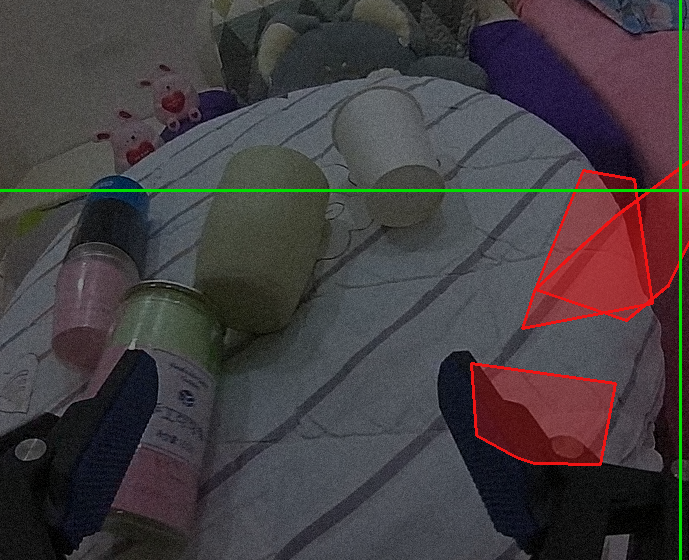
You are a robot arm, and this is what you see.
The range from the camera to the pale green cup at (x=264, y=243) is 251 millimetres.
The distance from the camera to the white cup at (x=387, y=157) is 275 millimetres.
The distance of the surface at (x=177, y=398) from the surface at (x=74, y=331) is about 107 millimetres.
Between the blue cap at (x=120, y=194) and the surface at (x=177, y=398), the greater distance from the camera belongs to the blue cap at (x=120, y=194).
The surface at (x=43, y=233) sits 1125 millimetres from the camera.
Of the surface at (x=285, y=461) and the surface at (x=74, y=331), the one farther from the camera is the surface at (x=74, y=331).
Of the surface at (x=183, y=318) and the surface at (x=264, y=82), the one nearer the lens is the surface at (x=183, y=318).
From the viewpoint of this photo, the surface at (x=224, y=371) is 264 millimetres away.
